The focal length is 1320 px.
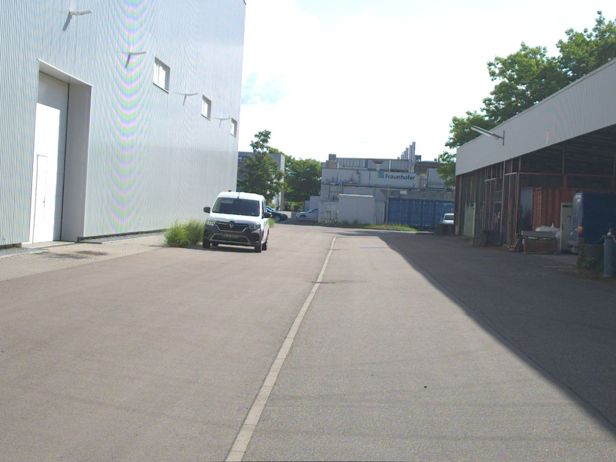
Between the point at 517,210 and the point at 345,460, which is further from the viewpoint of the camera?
the point at 517,210

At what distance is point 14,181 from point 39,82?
9.38 ft

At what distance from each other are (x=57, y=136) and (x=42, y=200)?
4.38 meters

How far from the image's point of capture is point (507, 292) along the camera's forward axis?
25140 millimetres

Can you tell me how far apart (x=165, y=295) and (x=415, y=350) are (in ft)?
21.6

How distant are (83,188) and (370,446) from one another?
29.3m

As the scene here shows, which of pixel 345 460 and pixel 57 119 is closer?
pixel 345 460

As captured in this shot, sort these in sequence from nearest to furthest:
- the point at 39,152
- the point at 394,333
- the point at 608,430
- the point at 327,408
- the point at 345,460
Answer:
the point at 345,460 → the point at 608,430 → the point at 327,408 → the point at 394,333 → the point at 39,152

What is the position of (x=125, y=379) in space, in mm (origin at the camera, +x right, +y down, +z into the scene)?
(-1539, 1242, 11111)

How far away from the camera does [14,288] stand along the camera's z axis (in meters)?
19.3

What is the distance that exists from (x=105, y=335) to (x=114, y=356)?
1.70 metres

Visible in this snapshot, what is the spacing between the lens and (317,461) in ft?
26.8

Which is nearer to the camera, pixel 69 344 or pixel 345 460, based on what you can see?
pixel 345 460

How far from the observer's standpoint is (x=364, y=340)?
15505 millimetres

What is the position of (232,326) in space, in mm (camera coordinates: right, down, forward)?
(-924, 1165, 16212)

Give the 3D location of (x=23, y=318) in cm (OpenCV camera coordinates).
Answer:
(-327, 100, 1514)

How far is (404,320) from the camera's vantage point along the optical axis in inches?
726

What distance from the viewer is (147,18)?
43844mm

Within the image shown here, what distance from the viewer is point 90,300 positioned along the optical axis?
59.9 ft

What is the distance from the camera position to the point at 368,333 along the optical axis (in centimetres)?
1632

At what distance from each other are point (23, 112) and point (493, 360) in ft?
57.0

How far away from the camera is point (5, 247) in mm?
28151

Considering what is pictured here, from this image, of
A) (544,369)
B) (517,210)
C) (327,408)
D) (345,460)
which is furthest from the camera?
(517,210)
